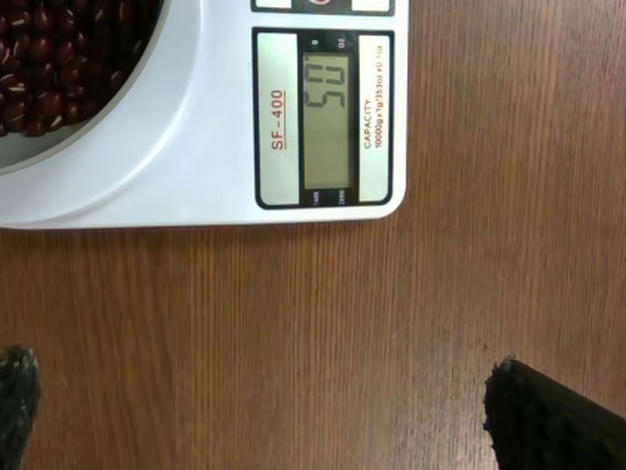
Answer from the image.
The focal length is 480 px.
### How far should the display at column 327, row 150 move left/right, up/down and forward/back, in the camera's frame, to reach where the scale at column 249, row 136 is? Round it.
Left: 3cm; up: 0cm; back: 1cm

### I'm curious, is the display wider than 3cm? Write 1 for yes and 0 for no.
0

